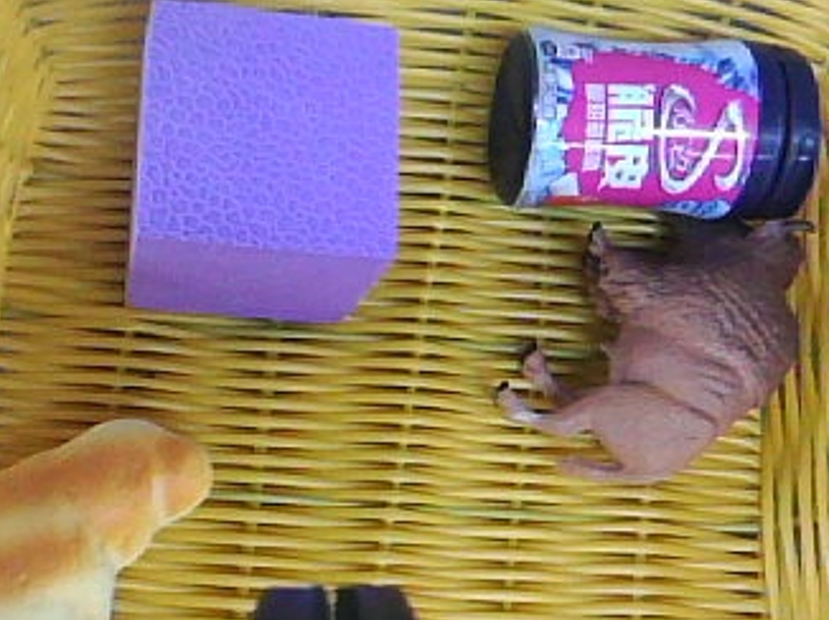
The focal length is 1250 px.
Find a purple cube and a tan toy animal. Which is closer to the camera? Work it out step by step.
Purple cube: at (268, 174), depth ≈ 28.8 cm
Tan toy animal: at (703, 351), depth ≈ 32.2 cm
Depths: 28.8 < 32.2
Closer: purple cube
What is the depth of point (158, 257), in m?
0.292
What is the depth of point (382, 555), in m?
0.324
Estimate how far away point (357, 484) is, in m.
0.329
